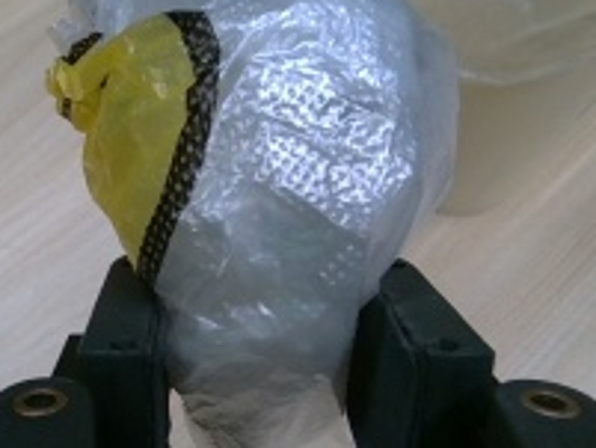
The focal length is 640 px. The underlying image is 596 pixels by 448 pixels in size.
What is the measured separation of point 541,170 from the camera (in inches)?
10.51

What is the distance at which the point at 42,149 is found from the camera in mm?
245

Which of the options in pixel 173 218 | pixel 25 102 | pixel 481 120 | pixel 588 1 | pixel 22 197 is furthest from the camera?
pixel 25 102

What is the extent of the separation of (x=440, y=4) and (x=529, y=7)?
19 millimetres

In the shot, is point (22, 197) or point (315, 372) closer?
point (315, 372)

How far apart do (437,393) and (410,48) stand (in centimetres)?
4.6

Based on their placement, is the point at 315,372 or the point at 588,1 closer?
the point at 315,372

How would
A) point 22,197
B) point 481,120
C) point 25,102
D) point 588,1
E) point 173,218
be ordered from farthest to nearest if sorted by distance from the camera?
1. point 25,102
2. point 22,197
3. point 481,120
4. point 588,1
5. point 173,218

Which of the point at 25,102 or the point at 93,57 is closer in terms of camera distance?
the point at 93,57

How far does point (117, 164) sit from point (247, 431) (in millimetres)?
44

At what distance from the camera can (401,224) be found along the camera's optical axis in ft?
0.295

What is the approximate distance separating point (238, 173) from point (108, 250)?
0.515 feet

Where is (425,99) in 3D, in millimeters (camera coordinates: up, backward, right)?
(17, -93, 17)

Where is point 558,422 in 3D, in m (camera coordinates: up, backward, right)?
(-0.021, -0.072, 0.027)

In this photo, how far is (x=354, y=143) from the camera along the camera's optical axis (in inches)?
3.36

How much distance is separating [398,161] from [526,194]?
187mm

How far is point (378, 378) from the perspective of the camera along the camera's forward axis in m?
0.087

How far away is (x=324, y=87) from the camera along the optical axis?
85mm

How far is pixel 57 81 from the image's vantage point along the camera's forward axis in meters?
0.092

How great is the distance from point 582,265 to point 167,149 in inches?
8.03

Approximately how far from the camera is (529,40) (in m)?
0.166

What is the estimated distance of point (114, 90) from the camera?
3.33 inches

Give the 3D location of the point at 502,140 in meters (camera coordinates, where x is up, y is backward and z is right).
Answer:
(0.025, -0.207, 0.060)
